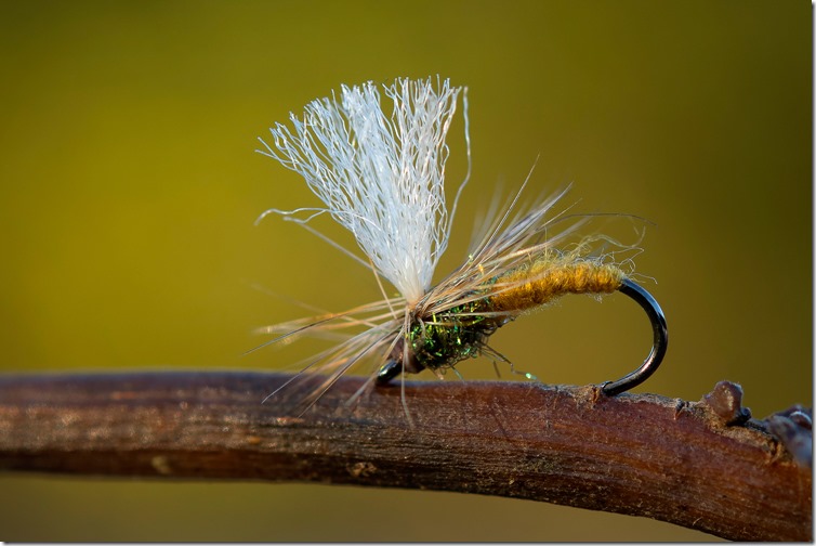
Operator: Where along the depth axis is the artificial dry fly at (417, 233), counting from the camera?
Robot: 43 millimetres.
